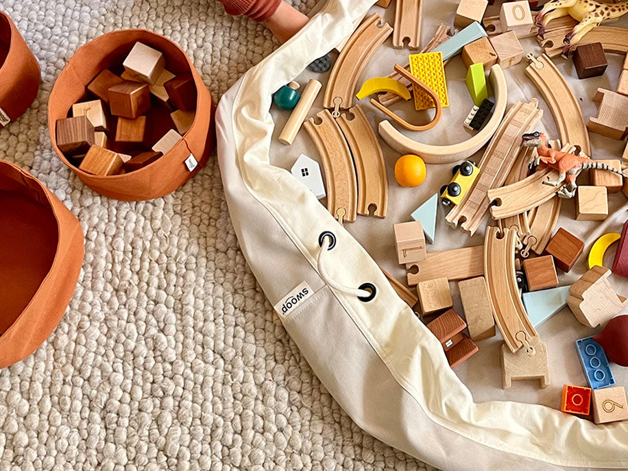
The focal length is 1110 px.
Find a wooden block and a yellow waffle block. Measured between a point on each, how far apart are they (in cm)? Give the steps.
Wooden block: pixel (594, 298), depth ≈ 142.3 cm
Yellow waffle block: pixel (428, 77), depth ≈ 153.6 cm
Difference across the image ≈ 35.2 cm
Depth difference = 153.6 - 142.3 = 11.3 cm
Total distance = sqrt(difference across the image^2 + depth difference^2) = sqrt(35.2^2 + 11.3^2) = 37.0 cm
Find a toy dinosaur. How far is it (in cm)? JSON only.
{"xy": [562, 164], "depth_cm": 147.0}
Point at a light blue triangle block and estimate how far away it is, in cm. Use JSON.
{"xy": [427, 216], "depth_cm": 148.0}
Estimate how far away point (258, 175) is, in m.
1.49
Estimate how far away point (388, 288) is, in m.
1.42
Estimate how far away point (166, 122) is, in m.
1.59
